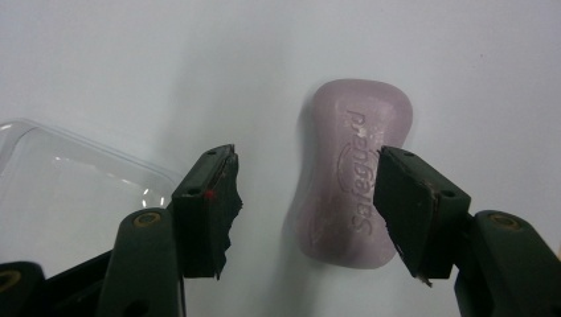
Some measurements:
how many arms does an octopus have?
an octopus has eight arms.
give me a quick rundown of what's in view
a purplish-pink bar of soap stamped with the word safeguard is lying on a plain white surface. two dark gripper fingers reach in from the bottom, one on either side. part of a clear plastic container shows at the left edge.
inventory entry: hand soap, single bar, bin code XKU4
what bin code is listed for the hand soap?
bin code XKU4
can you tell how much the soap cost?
no, a photo can't show what the soap cost.
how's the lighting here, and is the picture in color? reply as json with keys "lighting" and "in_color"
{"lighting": "dim and soft, with faint shadows", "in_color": true}
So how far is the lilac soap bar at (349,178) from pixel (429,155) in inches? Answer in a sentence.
The distance from the lilac soap bar at (349,178) to pixel (429,155) is 2.3 in.
